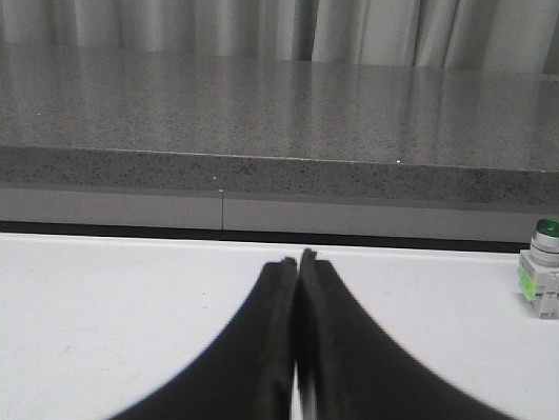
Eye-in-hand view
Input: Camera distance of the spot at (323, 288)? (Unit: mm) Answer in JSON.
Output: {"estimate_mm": 107}
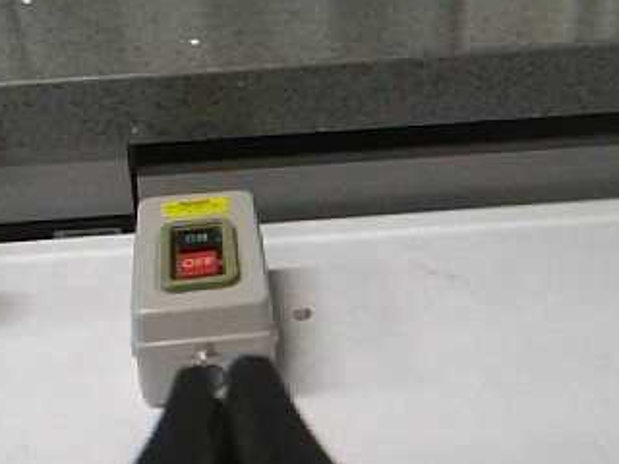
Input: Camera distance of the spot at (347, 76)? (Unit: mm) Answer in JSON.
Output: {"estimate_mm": 498}
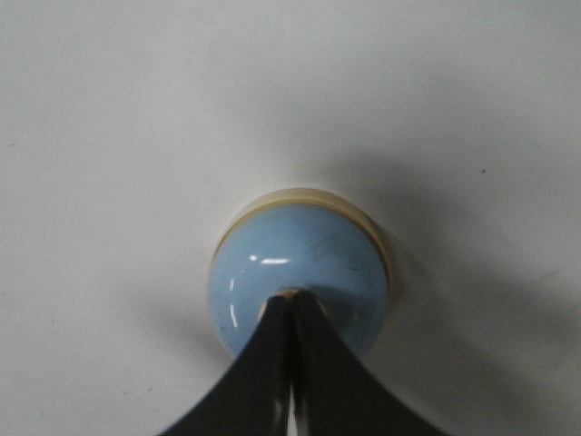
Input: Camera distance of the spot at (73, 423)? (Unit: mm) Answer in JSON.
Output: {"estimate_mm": 185}
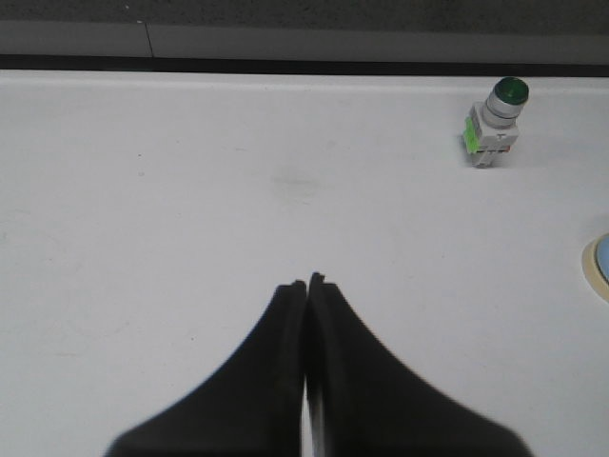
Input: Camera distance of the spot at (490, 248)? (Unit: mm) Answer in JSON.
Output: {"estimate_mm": 373}
